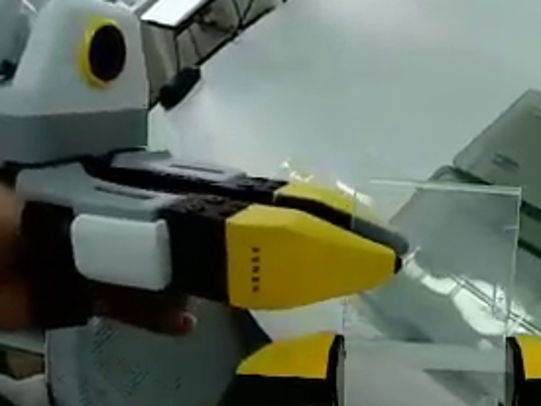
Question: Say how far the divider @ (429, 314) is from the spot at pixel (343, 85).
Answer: 43.8 cm

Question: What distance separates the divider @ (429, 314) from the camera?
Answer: 11.0 cm

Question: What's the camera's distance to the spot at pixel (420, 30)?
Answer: 50.0 cm

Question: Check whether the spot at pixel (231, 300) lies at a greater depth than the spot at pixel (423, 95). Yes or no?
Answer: no

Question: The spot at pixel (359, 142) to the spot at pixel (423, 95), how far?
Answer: 9.0 cm

